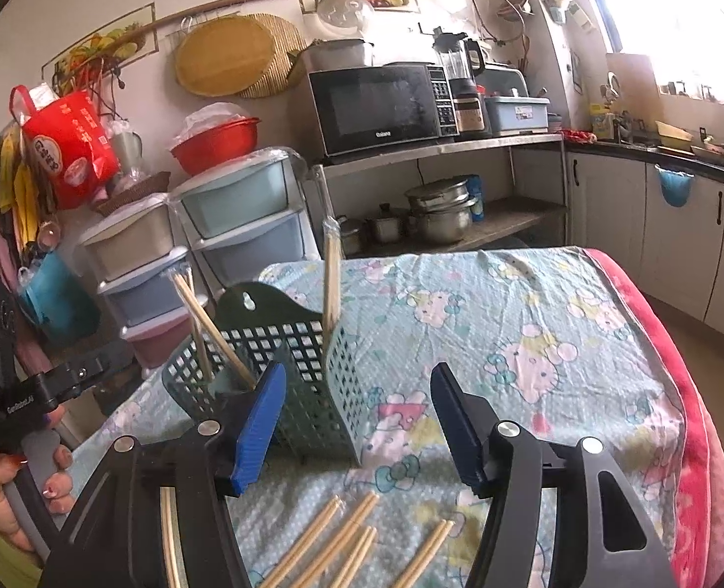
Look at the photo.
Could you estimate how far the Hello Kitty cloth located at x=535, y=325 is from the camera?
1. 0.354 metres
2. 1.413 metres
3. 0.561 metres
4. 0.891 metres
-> 1. 0.354 metres
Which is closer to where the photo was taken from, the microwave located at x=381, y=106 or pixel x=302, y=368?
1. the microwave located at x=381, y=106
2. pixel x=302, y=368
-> 2. pixel x=302, y=368
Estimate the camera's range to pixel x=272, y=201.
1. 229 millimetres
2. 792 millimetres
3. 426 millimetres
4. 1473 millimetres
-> 2. 792 millimetres
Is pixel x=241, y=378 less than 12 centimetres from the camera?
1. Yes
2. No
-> 2. No
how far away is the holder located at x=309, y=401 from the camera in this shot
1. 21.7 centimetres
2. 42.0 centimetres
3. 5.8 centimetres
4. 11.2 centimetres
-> 1. 21.7 centimetres
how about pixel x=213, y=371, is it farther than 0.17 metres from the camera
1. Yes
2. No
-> 1. Yes
